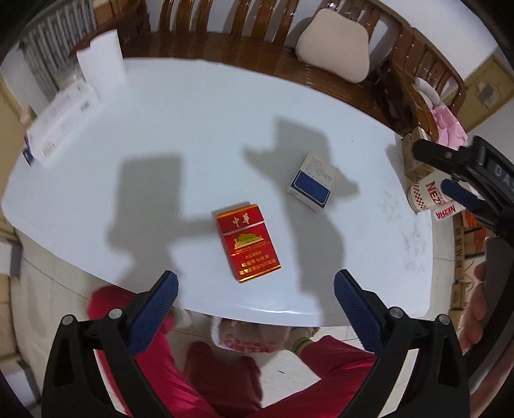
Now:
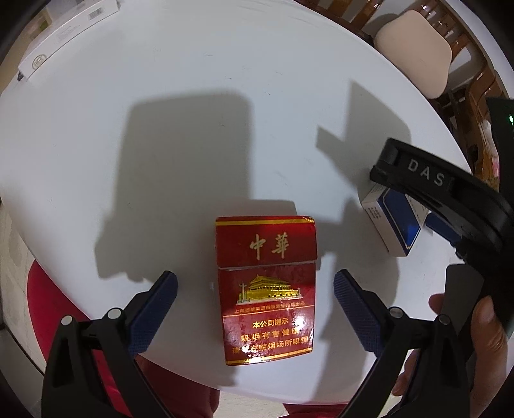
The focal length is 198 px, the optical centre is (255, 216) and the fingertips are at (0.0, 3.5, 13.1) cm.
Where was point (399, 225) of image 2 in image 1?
[311, 194]
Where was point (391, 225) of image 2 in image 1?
[306, 196]
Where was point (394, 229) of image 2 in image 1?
[308, 197]
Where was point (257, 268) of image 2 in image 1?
[238, 231]
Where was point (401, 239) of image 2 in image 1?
[315, 201]
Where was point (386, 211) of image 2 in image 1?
[299, 190]
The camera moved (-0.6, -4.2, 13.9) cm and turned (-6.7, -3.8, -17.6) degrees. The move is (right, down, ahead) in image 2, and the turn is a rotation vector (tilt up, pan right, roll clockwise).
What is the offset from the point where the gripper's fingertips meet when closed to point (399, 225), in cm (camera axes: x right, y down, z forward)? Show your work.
In image 1: (311, 194)
Lens distortion: too large to triangulate
Estimated depth ≈ 12.6 cm
Right of the camera ≈ 11.4 cm
Down from the camera ≈ 0.7 cm
From the fingertips = (right, down, depth) − fingertips = (11.4, 0.7, 12.6) − (0.0, 3.5, 13.1) = (11.4, -2.8, -0.5) cm
Would closing now pinch that exact spot? no
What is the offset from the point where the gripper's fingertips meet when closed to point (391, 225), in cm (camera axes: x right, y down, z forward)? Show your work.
In image 1: (306, 196)
Lens distortion: too large to triangulate
Estimated depth ≈ 12.5 cm
Right of the camera ≈ 10.4 cm
Down from the camera ≈ 0.7 cm
From the fingertips = (right, down, depth) − fingertips = (10.4, 0.7, 12.5) − (0.0, 3.5, 13.1) = (10.4, -2.8, -0.6) cm
Would closing now pinch that exact spot? no
